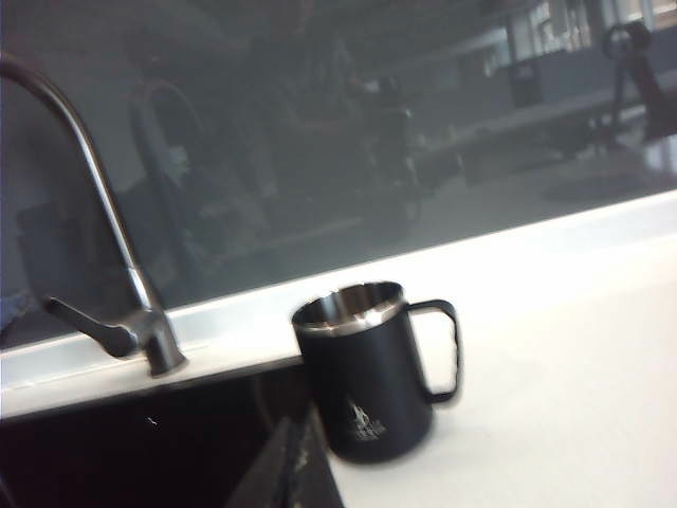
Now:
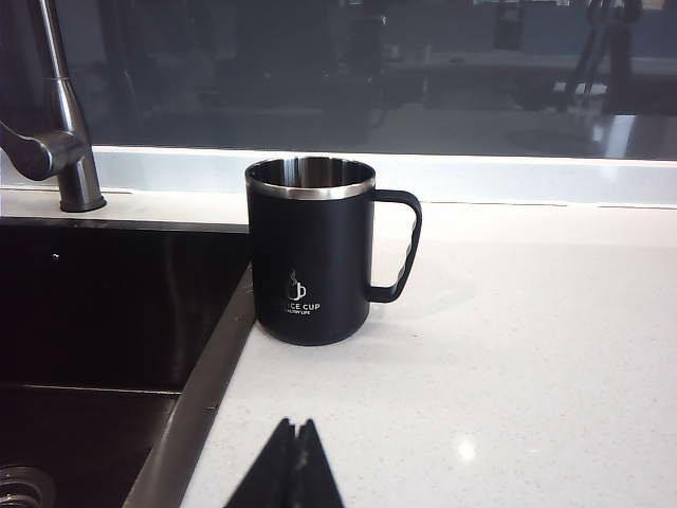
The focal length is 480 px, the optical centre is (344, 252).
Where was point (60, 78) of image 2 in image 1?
[134, 267]
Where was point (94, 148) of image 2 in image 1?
[170, 315]
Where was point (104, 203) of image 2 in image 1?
[187, 362]
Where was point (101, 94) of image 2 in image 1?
[168, 268]
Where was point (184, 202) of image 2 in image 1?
[254, 343]
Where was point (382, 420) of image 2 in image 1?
out of view
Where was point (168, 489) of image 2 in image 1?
out of view
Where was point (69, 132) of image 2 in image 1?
[147, 310]
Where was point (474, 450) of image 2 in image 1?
out of view
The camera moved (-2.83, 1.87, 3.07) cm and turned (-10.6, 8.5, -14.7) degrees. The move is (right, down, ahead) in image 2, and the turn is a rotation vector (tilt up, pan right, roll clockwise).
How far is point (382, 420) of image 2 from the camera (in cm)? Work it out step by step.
Match in image 1: out of view, so can't triangulate
Estimated depth ≈ 25.9 cm
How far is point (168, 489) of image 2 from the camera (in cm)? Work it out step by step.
Match in image 1: out of view, so can't triangulate
Estimated depth ≈ 21.6 cm
